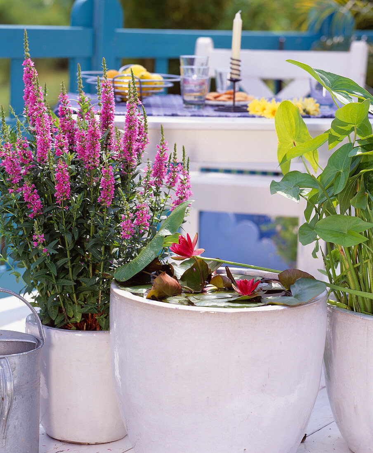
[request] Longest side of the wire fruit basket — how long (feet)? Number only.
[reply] 0.9
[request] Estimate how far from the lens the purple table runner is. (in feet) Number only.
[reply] 7.3
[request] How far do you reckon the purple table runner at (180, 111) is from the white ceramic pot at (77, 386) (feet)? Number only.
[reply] 2.7
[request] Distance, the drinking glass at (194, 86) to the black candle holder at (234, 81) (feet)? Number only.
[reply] 0.4
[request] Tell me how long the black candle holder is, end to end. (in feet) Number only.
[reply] 0.5
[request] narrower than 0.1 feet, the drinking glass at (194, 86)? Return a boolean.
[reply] false
